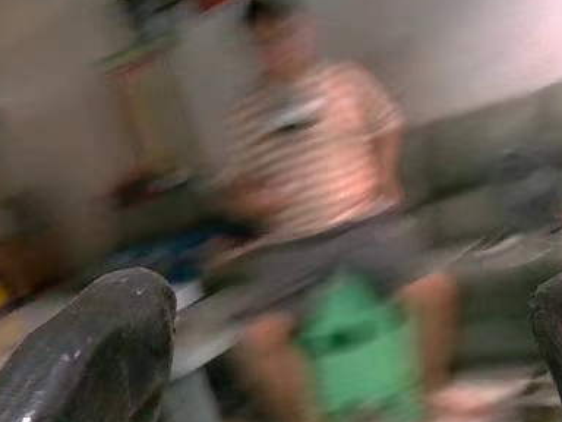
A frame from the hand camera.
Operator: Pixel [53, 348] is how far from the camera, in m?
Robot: around 0.068 m
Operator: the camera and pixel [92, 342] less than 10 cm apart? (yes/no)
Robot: yes
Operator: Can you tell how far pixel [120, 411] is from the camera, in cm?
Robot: around 7.7 cm
